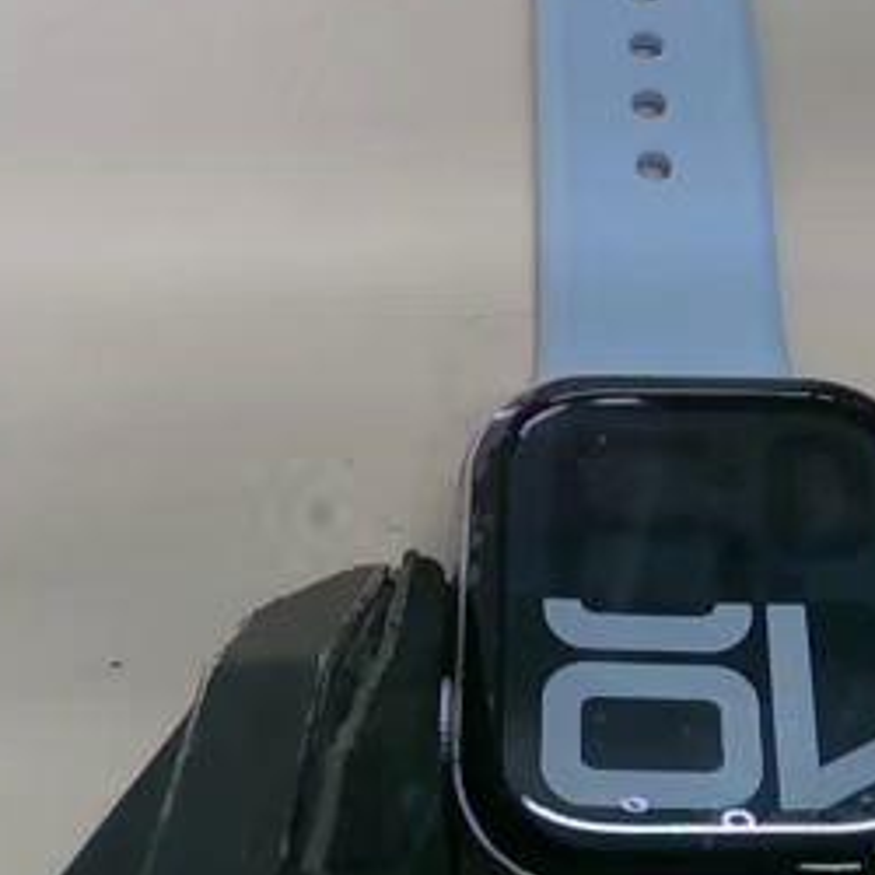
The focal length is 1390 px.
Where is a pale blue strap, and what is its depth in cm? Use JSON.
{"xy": [659, 271], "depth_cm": 12.1}
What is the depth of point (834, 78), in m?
0.135
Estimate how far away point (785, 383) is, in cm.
10.0
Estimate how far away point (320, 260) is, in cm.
12.1
